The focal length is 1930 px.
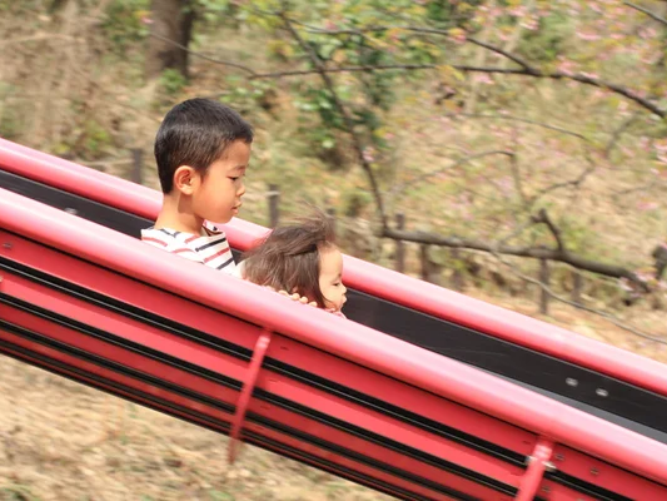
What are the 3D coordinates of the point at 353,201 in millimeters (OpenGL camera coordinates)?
(147, 362, -14117)

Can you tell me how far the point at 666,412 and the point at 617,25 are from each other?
17.3ft

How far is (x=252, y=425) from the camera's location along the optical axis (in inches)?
181

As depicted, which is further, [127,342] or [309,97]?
[309,97]

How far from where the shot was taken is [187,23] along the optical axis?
54.5ft

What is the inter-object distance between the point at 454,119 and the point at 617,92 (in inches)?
101

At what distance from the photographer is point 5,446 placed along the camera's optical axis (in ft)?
20.6

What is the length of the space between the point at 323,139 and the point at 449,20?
4.55ft

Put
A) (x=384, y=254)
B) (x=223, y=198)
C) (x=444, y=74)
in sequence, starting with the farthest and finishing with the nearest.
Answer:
(x=384, y=254) → (x=444, y=74) → (x=223, y=198)

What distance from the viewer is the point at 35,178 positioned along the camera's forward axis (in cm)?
664

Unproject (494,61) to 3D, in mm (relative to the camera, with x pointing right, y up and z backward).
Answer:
(1374, 1603, -16408)

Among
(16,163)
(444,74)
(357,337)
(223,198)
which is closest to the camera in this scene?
(357,337)

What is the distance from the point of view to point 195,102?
535 centimetres

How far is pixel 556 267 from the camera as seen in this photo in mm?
15112

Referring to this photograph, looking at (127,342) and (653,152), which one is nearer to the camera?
(127,342)

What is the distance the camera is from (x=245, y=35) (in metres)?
17.8

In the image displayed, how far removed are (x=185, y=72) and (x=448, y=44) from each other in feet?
8.43

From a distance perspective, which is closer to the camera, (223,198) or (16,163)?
(223,198)

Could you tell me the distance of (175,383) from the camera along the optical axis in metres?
4.55

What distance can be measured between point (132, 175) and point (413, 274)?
2.13 m

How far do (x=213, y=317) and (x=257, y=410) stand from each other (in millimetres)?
295

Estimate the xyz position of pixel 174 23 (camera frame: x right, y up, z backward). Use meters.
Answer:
(-1.35, 1.92, -16.33)

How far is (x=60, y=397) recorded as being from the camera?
7.42 meters
